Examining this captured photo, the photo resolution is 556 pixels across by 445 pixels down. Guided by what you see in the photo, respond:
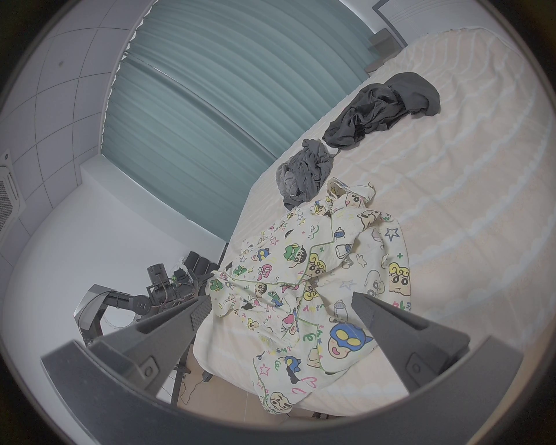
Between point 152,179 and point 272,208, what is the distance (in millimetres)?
2219

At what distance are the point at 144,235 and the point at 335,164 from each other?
2.65 m

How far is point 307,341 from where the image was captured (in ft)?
0.60

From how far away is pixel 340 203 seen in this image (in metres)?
0.28

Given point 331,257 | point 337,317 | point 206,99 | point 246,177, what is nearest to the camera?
point 337,317

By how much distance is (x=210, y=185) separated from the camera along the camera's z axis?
1.86m

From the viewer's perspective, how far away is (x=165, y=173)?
172.4 centimetres

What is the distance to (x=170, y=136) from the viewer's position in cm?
139.7

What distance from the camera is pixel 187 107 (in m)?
1.20

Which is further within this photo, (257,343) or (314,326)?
(257,343)

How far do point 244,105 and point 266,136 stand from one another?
0.38m

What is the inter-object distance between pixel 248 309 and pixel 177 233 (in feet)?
7.18

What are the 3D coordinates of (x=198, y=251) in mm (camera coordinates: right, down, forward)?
(-1220, 433, 2129)

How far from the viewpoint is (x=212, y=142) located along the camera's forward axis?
1469 millimetres

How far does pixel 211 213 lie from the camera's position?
85.59 inches

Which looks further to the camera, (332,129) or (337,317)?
(332,129)

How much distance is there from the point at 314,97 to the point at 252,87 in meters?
0.58

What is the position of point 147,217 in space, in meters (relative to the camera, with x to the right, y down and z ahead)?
(-1.899, -0.075, 1.759)

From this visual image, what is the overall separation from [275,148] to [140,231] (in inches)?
90.88

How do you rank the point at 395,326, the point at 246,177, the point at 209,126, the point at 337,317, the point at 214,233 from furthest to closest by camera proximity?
1. the point at 214,233
2. the point at 246,177
3. the point at 209,126
4. the point at 337,317
5. the point at 395,326

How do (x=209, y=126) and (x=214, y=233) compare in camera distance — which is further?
(x=214, y=233)

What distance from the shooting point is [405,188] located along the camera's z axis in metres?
0.22

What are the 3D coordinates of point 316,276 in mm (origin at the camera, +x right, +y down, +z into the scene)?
(68, 95, 253)
